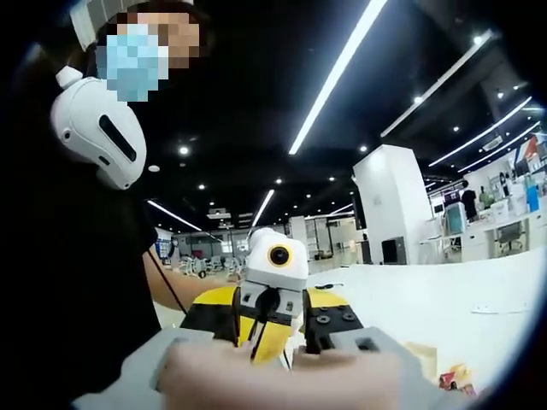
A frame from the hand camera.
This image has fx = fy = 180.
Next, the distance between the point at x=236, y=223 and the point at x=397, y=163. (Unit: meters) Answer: Just about 4.99m.
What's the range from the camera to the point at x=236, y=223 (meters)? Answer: The camera is 5.95m from the point at x=236, y=223.
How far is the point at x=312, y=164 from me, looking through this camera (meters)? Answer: It's roughly 3.63m from the lens.
